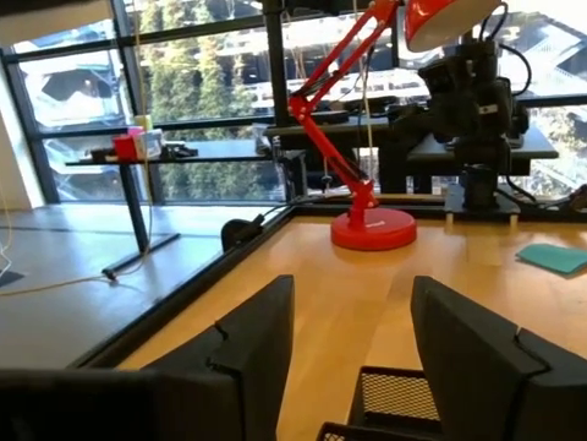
The segment joining the thin black stand at (x=136, y=203) and point (x=125, y=64) has a length of 160 cm.
Of the thin black stand at (x=136, y=203) and point (x=394, y=128), the camera is farther from the thin black stand at (x=136, y=203).
Of point (x=267, y=370) and point (x=449, y=238), nearest the camera position is point (x=267, y=370).
From the lens, point (x=147, y=287) is about 252 cm away.
